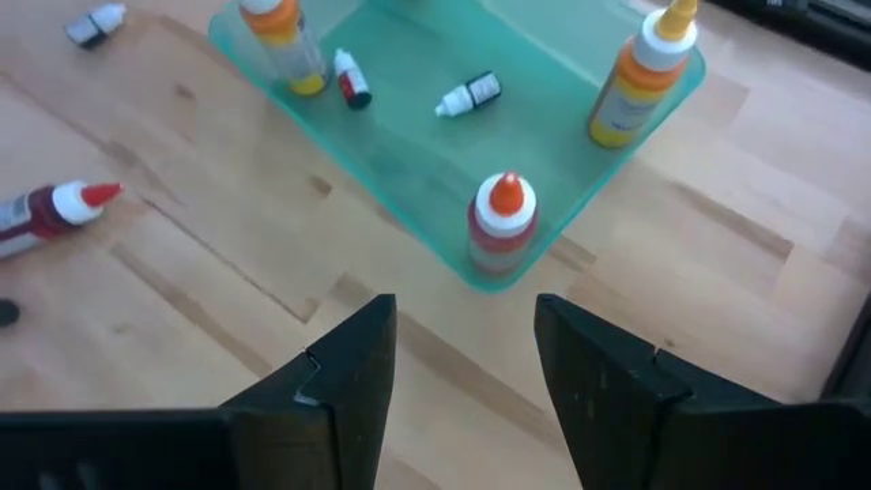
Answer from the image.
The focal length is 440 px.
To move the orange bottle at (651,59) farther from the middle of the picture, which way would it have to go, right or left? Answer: right
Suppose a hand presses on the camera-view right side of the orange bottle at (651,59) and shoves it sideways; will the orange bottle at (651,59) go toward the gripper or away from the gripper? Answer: toward the gripper
